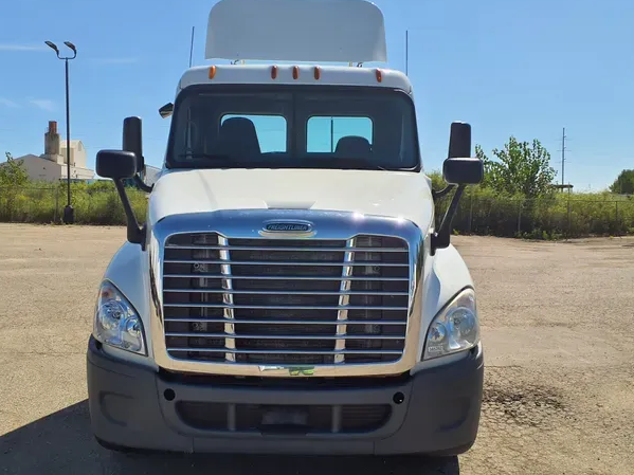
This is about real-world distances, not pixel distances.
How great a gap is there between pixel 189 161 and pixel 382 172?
1428mm

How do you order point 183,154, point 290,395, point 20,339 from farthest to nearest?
point 20,339
point 183,154
point 290,395

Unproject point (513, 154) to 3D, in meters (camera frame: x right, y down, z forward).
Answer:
(11.33, -4.75, 36.63)

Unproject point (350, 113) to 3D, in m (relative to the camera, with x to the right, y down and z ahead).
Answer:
(0.27, -0.98, 5.00)

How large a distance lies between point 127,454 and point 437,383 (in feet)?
6.87

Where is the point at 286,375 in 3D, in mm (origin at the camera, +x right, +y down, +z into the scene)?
(-161, 719, 3320)

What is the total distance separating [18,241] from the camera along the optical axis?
746 inches

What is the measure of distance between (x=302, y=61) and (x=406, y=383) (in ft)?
13.6

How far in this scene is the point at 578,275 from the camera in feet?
44.2

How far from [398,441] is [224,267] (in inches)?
49.9

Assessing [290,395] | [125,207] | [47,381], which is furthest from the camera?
[47,381]

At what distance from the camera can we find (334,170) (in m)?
4.52

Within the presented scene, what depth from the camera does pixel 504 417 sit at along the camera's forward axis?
16.3 ft

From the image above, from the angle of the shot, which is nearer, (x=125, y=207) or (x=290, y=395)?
(x=290, y=395)

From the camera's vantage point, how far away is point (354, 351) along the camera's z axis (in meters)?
3.32

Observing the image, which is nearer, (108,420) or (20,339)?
(108,420)

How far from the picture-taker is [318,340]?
3.38 m

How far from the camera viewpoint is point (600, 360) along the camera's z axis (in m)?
6.62

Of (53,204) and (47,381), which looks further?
(53,204)

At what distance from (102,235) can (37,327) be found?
1554 centimetres

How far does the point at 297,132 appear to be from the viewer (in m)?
4.88

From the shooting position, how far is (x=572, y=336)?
761 centimetres

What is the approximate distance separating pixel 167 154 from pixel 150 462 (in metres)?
2.19
